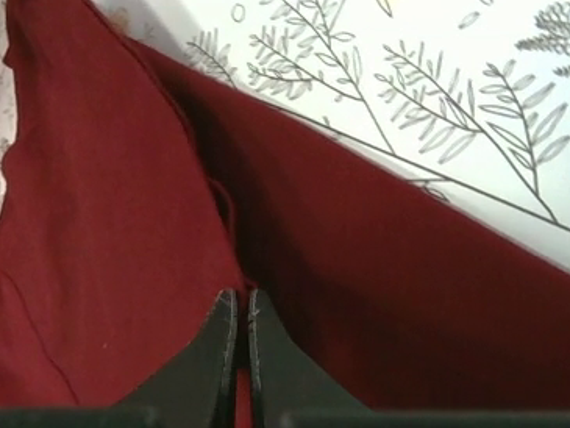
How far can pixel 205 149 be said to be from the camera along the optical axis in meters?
0.20

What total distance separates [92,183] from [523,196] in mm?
172

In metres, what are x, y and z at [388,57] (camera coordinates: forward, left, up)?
(0.156, -0.026, 0.039)

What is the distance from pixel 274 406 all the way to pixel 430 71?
0.10 metres

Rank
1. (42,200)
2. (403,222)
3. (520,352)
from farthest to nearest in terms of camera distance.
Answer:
(42,200) > (403,222) > (520,352)

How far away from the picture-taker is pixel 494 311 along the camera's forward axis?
0.424 ft

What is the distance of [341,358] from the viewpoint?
0.523ft

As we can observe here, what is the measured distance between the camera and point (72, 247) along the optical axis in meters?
0.26

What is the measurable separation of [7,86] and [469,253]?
1.045 feet

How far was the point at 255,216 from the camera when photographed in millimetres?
182

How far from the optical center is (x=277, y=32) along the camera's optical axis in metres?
0.19

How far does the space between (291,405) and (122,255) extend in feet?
0.53

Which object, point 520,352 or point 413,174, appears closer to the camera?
point 520,352

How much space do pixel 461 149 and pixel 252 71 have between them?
0.08 metres

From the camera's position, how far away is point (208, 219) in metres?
0.19

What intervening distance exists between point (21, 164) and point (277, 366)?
9.35 inches

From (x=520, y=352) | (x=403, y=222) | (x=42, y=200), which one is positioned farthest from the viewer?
(x=42, y=200)

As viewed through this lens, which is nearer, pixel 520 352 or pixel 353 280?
pixel 520 352

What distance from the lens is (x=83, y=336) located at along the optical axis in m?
0.25

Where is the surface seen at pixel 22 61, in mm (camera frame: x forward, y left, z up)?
(293, 128, 74)

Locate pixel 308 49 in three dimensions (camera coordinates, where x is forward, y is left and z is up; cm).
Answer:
(17.6, -0.6, 4.7)

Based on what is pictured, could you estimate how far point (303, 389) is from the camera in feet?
0.28

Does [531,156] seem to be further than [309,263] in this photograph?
No
